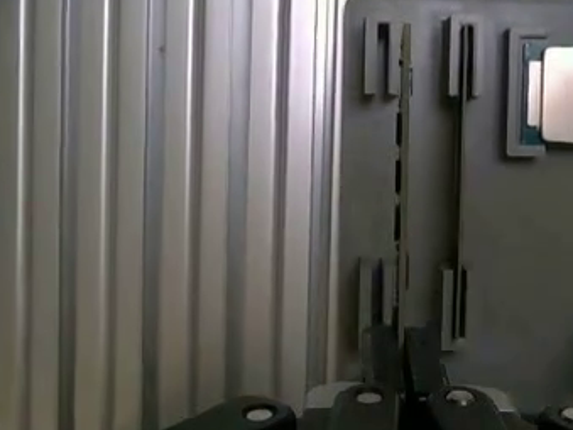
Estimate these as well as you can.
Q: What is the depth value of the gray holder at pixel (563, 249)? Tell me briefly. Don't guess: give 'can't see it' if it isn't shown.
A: 0.300m.
